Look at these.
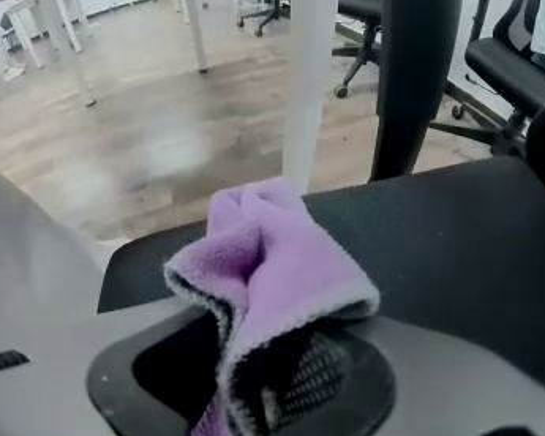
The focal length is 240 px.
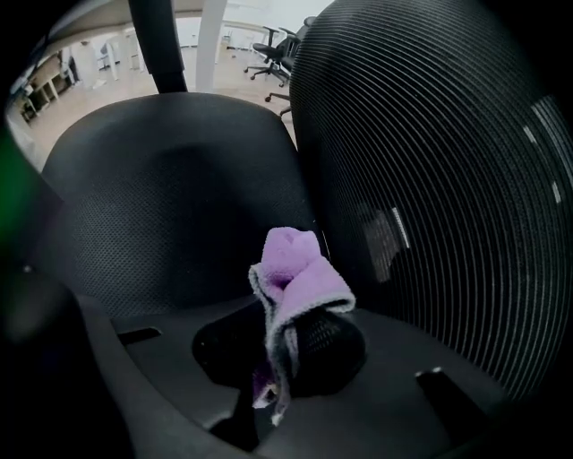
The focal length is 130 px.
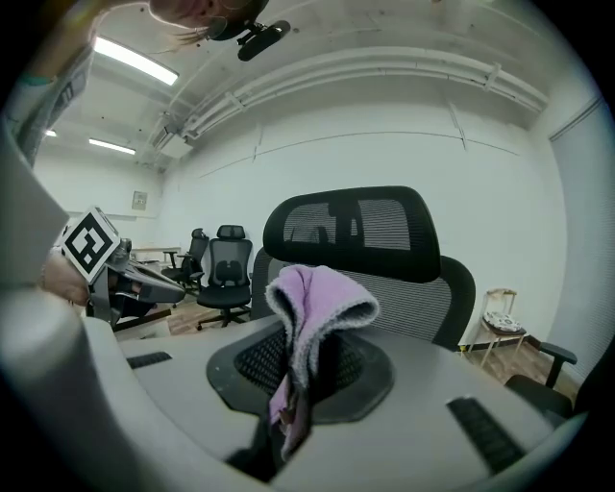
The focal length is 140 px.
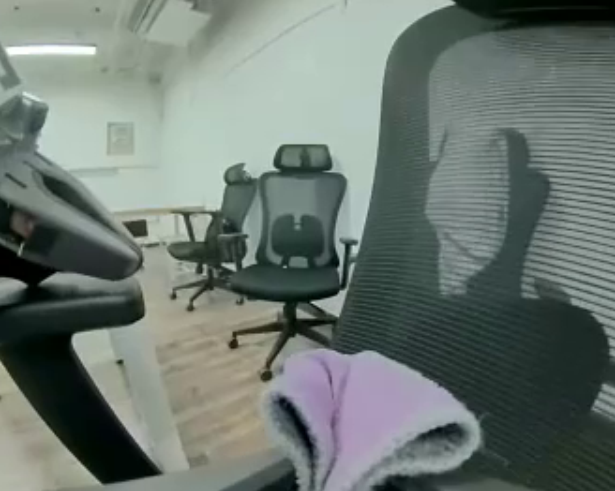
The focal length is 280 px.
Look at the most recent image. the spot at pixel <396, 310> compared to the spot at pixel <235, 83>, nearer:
the spot at pixel <396, 310>
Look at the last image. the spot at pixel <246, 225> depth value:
237.8 cm
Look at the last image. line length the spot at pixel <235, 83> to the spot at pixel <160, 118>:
281.2 cm
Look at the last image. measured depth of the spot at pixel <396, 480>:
6.0 cm
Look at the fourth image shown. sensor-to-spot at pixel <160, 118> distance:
455.9 cm
